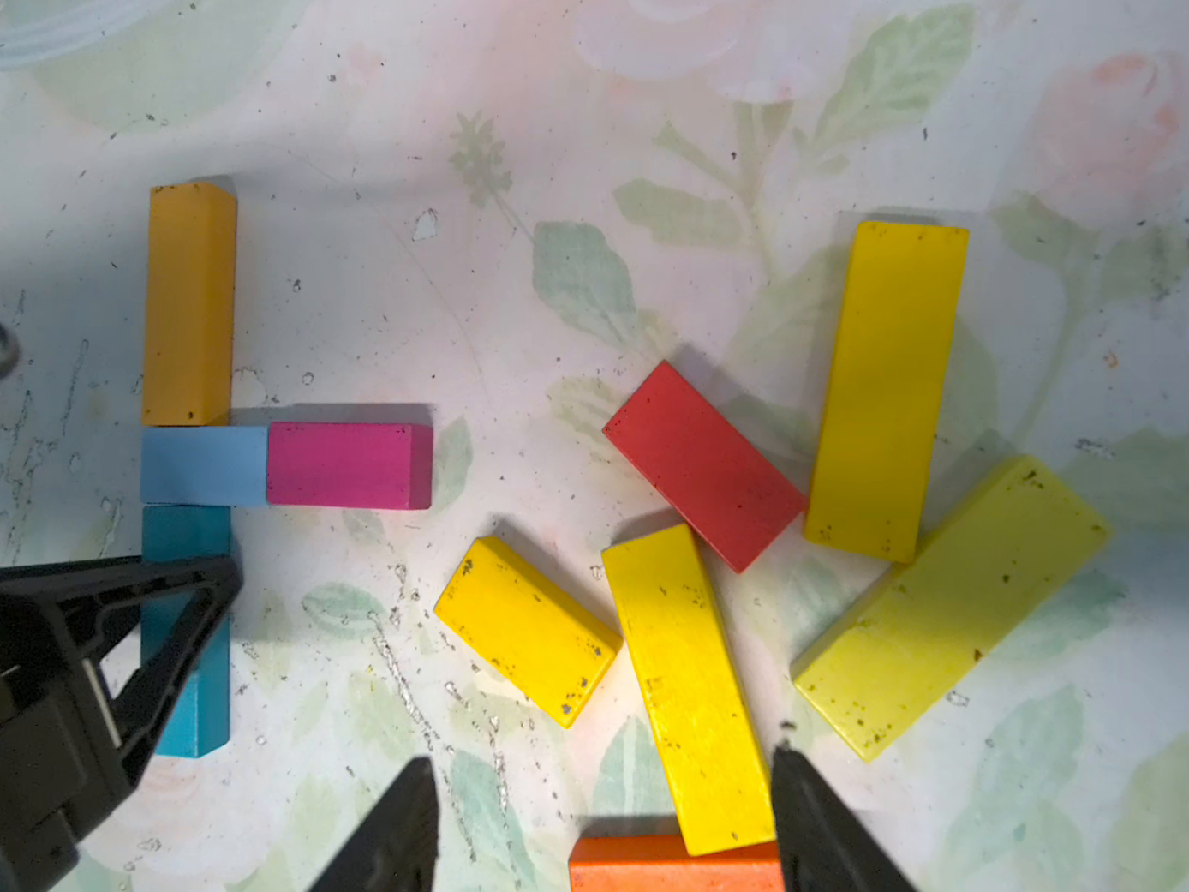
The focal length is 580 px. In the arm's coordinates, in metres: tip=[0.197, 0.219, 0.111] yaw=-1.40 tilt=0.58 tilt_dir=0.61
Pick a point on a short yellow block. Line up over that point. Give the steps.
Short yellow block: pixel (528, 629)
Spot straight below the gripper: (664, 633)
Error right in the picture: about -0.044 m
Error up in the picture: about -0.002 m
Picture right, in the arm's axes = (cos(yaw), sin(yaw)) = (cos(-1.40), sin(-1.40)) = (0.170, -0.985)
Picture up, in the arm's axes = (-sin(yaw), cos(yaw)) = (0.985, 0.170)
Move = error right * picture right + error up * picture up = -0.044 * (0.170, -0.985) + (-0.002) * (0.985, 0.170) = (-0.009, 0.043) m
Goal = tip + move = (0.197, 0.219) + (-0.009, 0.043) = (0.188, 0.262) m
Length of the move = sqrt((-0.009)^2 + 0.043^2) = 0.044 m
Already lined up (within 0.02 m)? 0.044 >= 0.02, so no
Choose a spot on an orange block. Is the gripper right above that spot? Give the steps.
Orange block: pixel (676, 889)
Spot straight below the gripper: (664, 633)
Error right in the picture: about 0.004 m
Error up in the picture: about -0.073 m
Picture right, in the arm's axes = (cos(yaw), sin(yaw)) = (cos(-1.40), sin(-1.40)) = (0.170, -0.985)
Picture up, in the arm's axes = (-sin(yaw), cos(yaw)) = (0.985, 0.170)
Move = error right * picture right + error up * picture up = 0.004 * (0.170, -0.985) + (-0.073) * (0.985, 0.170) = (-0.071, -0.016) m
Goal = tip + move = (0.197, 0.219) + (-0.071, -0.016) = (0.126, 0.203) m
Length of the move = sqrt((-0.071)^2 + (-0.016)^2) = 0.073 m
Lined up (within 0.02 m)? 0.073 >= 0.02, so no
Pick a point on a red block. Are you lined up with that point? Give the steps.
Red block: pixel (705, 463)
Spot straight below the gripper: (664, 633)
Error right in the picture: about 0.014 m
Error up in the picture: about 0.049 m
Picture right, in the arm's axes = (cos(yaw), sin(yaw)) = (cos(-1.40), sin(-1.40)) = (0.170, -0.985)
Picture up, in the arm's axes = (-sin(yaw), cos(yaw)) = (0.985, 0.170)
Move = error right * picture right + error up * picture up = 0.014 * (0.170, -0.985) + 0.049 * (0.985, 0.170) = (0.051, -0.005) m
Goal = tip + move = (0.197, 0.219) + (0.051, -0.005) = (0.248, 0.214) m
Length of the move = sqrt(0.051^2 + (-0.005)^2) = 0.051 m
Lined up (within 0.02 m)? 0.051 >= 0.02, so no
